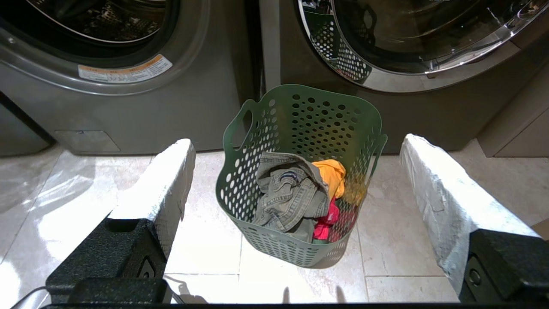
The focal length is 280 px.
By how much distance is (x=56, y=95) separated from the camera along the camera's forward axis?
0.733m

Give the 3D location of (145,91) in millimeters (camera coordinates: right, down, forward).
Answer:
(-341, -166, 728)

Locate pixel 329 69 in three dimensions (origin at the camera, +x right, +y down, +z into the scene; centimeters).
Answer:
(12.8, -20.0, 64.7)

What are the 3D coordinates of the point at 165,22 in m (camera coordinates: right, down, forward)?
(-0.241, -0.291, 0.609)

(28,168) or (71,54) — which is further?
(28,168)

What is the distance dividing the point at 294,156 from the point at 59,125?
2.379 ft

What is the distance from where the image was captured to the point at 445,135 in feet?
2.823

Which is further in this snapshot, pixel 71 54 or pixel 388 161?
pixel 388 161

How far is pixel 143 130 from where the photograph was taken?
2.805 ft

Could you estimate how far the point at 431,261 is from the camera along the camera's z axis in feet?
2.457

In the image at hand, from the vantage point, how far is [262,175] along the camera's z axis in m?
0.752

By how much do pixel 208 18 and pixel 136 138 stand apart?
490 mm

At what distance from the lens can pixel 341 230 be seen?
63.1cm

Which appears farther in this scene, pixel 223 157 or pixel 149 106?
pixel 223 157

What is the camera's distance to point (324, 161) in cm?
83.1

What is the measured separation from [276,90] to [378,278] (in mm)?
563

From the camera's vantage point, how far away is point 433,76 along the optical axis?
2.088 feet

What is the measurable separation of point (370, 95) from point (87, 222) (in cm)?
90.6

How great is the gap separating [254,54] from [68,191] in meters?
0.758

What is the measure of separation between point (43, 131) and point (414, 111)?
47.68 inches

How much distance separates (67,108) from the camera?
772 millimetres
